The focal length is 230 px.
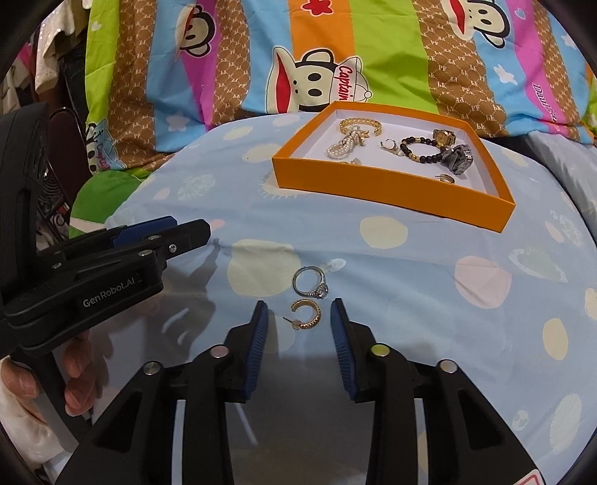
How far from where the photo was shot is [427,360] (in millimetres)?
97

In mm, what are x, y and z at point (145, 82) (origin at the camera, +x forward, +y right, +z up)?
(337, -358, 392)

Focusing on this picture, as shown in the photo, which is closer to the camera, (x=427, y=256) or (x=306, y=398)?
(x=306, y=398)

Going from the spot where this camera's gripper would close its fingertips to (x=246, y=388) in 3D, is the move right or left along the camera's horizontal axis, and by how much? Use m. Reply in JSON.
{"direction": "left", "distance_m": 0.018}

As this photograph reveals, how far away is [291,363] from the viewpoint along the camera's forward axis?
0.362 ft

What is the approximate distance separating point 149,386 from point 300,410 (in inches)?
2.83

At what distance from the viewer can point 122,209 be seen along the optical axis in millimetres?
256

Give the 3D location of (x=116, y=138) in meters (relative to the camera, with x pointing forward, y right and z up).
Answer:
(0.388, -0.456, 0.280)

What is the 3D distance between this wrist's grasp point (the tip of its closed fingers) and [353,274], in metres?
0.040

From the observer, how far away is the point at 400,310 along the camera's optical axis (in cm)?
11.7

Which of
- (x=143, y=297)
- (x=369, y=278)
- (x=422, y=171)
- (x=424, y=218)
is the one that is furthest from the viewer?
(x=422, y=171)

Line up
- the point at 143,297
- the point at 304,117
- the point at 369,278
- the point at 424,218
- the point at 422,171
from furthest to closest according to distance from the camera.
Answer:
the point at 304,117 → the point at 422,171 → the point at 424,218 → the point at 369,278 → the point at 143,297

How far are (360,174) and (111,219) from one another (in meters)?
0.321

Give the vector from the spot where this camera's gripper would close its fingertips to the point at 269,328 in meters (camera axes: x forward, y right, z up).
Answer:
(-0.004, -0.018, -0.007)

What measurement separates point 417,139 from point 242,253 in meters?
0.249

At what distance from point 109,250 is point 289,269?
0.108 m

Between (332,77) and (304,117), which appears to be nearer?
(304,117)

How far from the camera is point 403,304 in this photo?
119 mm

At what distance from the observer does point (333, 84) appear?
36.7 cm

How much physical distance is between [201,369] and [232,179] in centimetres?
21.1

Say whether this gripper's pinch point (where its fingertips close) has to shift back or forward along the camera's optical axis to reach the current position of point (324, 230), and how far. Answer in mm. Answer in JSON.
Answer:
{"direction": "forward", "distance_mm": 36}

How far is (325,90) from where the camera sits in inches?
14.48

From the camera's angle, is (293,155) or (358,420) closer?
(358,420)

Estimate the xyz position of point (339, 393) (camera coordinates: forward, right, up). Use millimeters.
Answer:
(96, 19, -69)

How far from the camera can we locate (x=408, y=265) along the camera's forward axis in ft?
0.442

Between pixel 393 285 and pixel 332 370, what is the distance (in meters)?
0.060

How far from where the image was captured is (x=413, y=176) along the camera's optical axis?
0.144 metres
